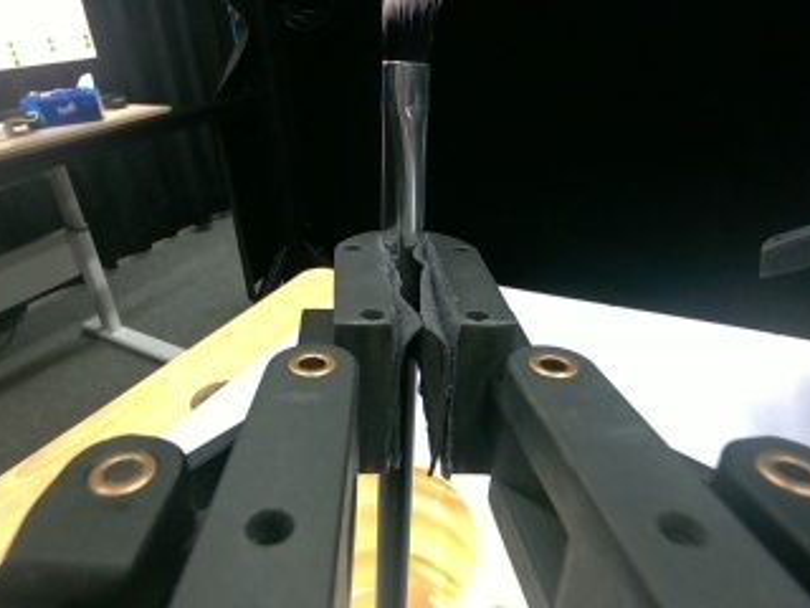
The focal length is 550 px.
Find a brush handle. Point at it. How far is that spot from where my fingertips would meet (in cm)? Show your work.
Where the fingertips would meet: pixel (414, 335), depth ≈ 11.2 cm
Brush handle: pixel (406, 74), depth ≈ 10.0 cm
Forward = object depth - fingertip depth = 10.0 - 11.2 = -1.2 cm
Right of the fingertips ≈ -0.3 cm
Down from the fingertips ≈ -4.8 cm
Distance = √(forward² + right² + down²) = √((-1.2)² + (-0.3)² + (-4.8)²) = 5.0 cm
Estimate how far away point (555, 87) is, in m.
0.781
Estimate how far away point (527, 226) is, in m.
0.887
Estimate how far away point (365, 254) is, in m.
0.108
